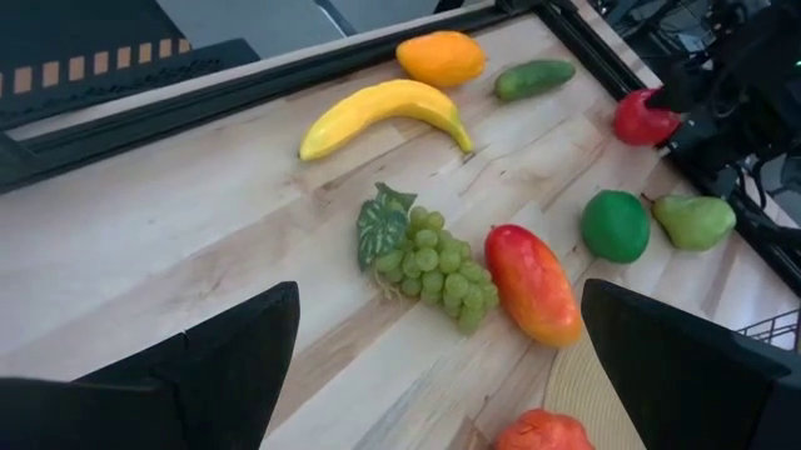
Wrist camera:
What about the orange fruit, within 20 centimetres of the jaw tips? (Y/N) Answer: N
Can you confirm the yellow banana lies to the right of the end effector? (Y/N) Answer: N
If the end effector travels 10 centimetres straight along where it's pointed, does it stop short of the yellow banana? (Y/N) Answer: Y
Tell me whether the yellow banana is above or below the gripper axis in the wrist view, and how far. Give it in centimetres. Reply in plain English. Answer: Approximately 4.1 centimetres up.
